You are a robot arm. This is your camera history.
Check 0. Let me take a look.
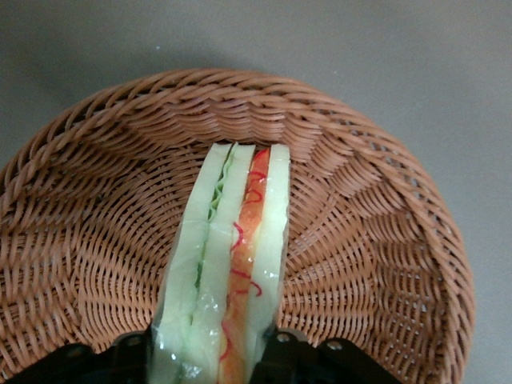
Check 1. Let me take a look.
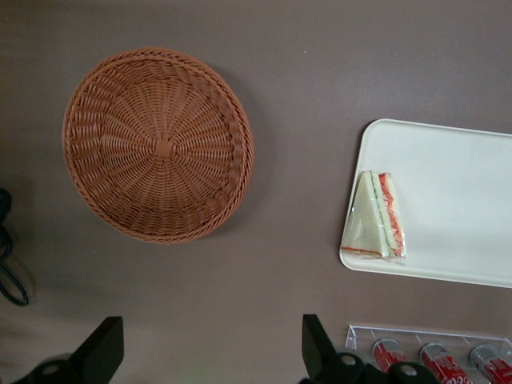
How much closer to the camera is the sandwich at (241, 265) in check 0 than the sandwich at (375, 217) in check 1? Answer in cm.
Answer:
32.5
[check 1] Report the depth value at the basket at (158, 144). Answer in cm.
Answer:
50.2
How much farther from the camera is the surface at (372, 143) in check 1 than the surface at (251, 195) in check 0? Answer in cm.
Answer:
34.9
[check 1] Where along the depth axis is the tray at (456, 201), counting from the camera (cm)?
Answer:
53.2
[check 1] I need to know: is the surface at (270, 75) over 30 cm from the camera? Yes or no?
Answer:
Yes
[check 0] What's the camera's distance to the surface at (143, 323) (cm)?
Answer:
22.4
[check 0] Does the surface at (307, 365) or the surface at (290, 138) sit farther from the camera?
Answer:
surface at (290, 138)
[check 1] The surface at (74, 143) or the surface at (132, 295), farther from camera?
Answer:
surface at (132, 295)
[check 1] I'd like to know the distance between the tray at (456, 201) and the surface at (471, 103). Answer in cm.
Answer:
16.2
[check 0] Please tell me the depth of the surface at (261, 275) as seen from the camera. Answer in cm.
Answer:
14.1
